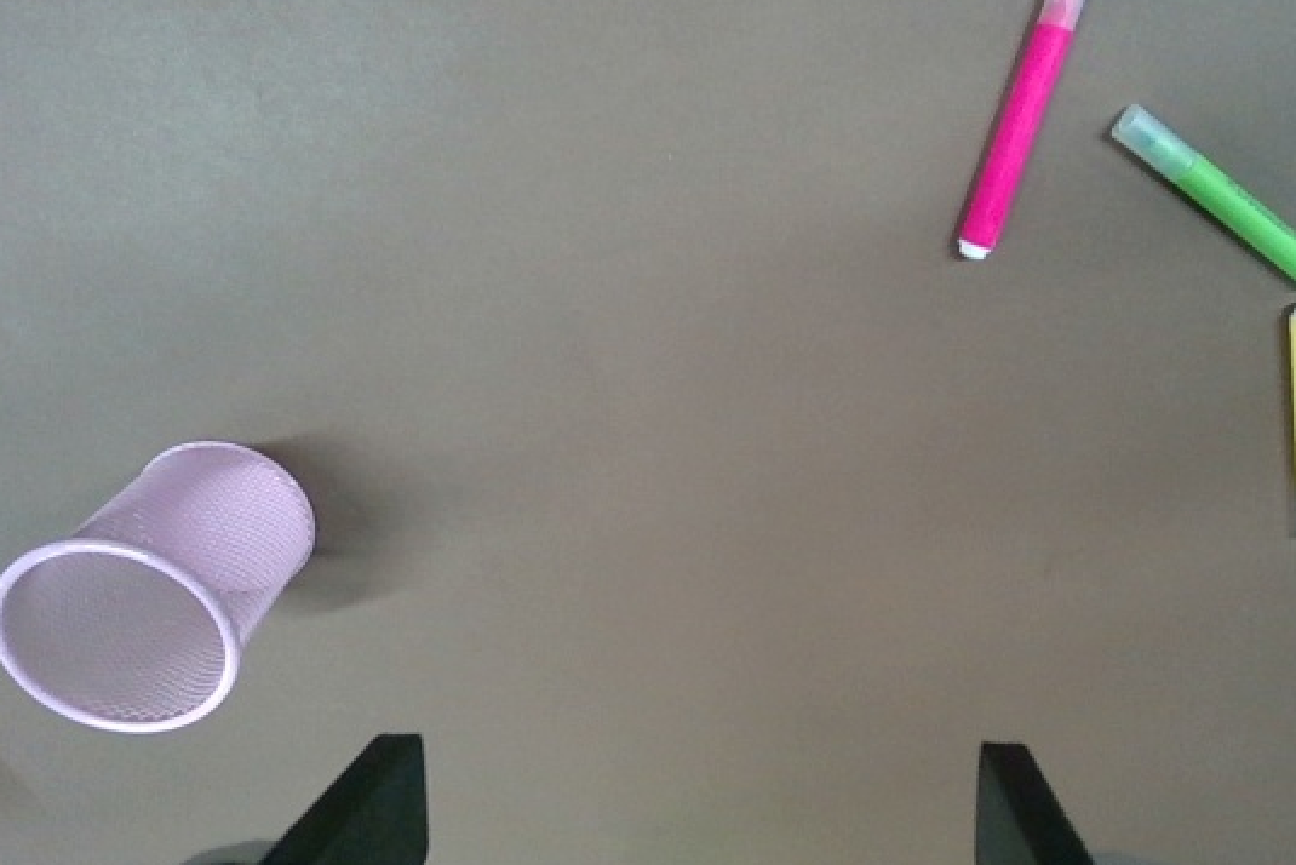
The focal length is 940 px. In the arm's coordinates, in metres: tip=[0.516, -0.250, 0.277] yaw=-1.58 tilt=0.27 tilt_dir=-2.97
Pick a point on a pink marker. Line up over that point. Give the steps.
Pink marker: pixel (1025, 95)
Spot straight below the gripper: (704, 362)
Gap right in the image: about 0.136 m
Gap up in the image: about 0.113 m
Image right, in the arm's axes = (cos(yaw), sin(yaw)) = (cos(-1.58), sin(-1.58)) = (-0.009, -1.000)
Image up, in the arm's axes = (-sin(yaw), cos(yaw)) = (1.000, -0.009)
Move = gap right * image right + gap up * image up = 0.136 * (-0.009, -1.000) + 0.113 * (1.000, -0.009) = (0.112, -0.137) m
Target = tip + move = (0.516, -0.250) + (0.112, -0.137) = (0.628, -0.387) m
Distance to move = sqrt(0.112^2 + (-0.137)^2) = 0.177 m
Lined up before moving (within 0.02 m)? 0.177 >= 0.02, so no
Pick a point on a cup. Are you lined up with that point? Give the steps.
Cup: pixel (148, 592)
Spot straight below the gripper: (704, 362)
Gap right in the image: about -0.262 m
Gap up in the image: about -0.095 m
Image right, in the arm's axes = (cos(yaw), sin(yaw)) = (cos(-1.58), sin(-1.58)) = (-0.009, -1.000)
Image up, in the arm's axes = (-sin(yaw), cos(yaw)) = (1.000, -0.009)
Move = gap right * image right + gap up * image up = -0.262 * (-0.009, -1.000) + (-0.095) * (1.000, -0.009) = (-0.093, 0.263) m
Target = tip + move = (0.516, -0.250) + (-0.093, 0.263) = (0.423, 0.013) m
Distance to move = sqrt((-0.093)^2 + 0.263^2) = 0.279 m
Lined up (within 0.02 m)? 0.279 >= 0.02, so no
